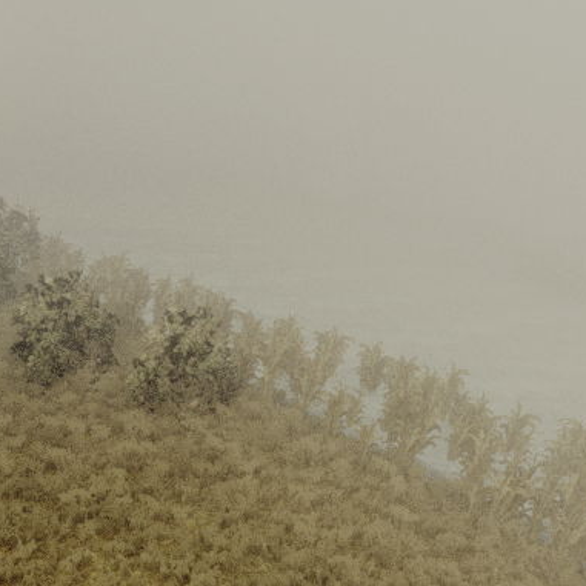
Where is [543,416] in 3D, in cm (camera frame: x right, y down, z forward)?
(863, 441, 1788)

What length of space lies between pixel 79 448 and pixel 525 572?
30.9 feet

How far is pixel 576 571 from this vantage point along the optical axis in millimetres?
9213

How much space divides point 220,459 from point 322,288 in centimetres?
2061

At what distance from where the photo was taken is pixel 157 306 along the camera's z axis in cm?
1900

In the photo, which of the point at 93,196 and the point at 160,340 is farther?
the point at 93,196

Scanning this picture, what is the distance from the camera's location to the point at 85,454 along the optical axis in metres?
10.1

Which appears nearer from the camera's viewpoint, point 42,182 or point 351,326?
point 351,326

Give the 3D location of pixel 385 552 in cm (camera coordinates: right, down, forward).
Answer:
(172, 492, 899)

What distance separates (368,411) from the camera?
1557 cm

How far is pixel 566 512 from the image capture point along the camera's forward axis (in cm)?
1074

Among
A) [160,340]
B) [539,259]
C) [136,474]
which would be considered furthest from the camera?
[539,259]

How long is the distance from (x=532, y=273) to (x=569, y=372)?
82.5 ft

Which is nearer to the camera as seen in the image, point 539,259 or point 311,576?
point 311,576

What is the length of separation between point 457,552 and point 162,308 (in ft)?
44.2

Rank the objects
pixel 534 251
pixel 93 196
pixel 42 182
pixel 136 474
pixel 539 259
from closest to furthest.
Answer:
pixel 136 474, pixel 539 259, pixel 534 251, pixel 93 196, pixel 42 182

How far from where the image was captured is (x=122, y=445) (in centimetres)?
1000

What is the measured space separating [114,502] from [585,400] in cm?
1859

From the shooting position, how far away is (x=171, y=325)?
486 inches

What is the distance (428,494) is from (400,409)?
8.13ft
